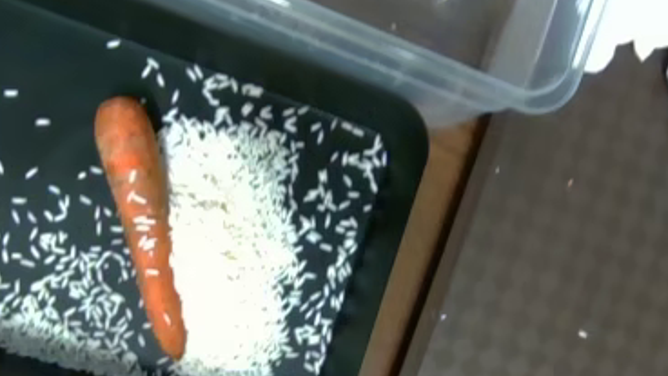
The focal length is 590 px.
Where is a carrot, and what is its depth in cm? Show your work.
Pixel: (126, 138)
Edge pixels: (113, 98), (186, 343)
Size in pixels = √((186 - 113)² + (343 - 98)²) = 256 px
Actual size ≈ 12.3 cm
Depth = focal length × actual size / size in pixels = 590 × 12.3 / 256 = 28.3 cm
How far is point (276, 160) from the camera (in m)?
0.311
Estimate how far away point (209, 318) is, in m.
0.302
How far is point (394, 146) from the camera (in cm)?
31.6
